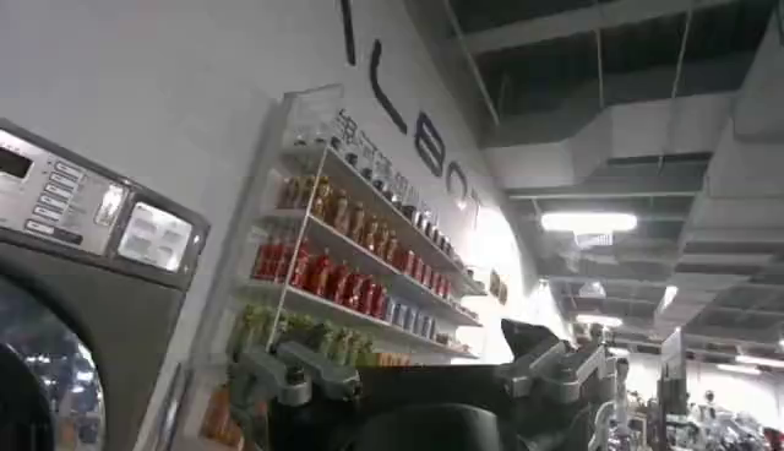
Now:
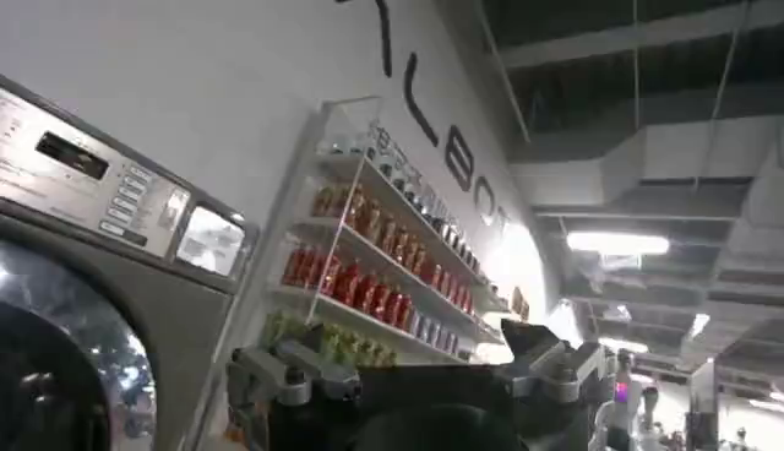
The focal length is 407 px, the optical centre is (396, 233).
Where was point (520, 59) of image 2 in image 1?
[485, 43]
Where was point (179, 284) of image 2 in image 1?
[122, 282]
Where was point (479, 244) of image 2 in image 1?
[453, 229]
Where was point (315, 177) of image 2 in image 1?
[279, 169]
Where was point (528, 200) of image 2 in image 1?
[501, 184]
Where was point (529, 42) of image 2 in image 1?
[494, 25]
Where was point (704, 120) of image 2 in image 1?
[665, 98]
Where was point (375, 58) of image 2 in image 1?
[338, 47]
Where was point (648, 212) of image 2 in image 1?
[617, 190]
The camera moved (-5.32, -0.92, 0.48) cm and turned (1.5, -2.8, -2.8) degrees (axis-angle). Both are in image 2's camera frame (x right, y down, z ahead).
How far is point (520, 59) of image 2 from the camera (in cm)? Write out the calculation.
In image 1: (485, 43)
Lens distortion: small
Corrected for the turn = (485, 43) rotated by (-1.5, 2.8, 2.8) degrees = (514, 59)
Shift in x = 514 - 520 = -6 px, too small to triangulate
Depth by eye ~ 403.8 cm
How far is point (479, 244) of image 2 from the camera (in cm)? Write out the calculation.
In image 1: (453, 229)
Lens distortion: small
Corrected for the turn = (453, 229) rotated by (-1.5, 2.8, 2.8) degrees = (473, 243)
Shift in x = 473 - 479 = -6 px, too small to triangulate
Depth by eye ~ 421.4 cm
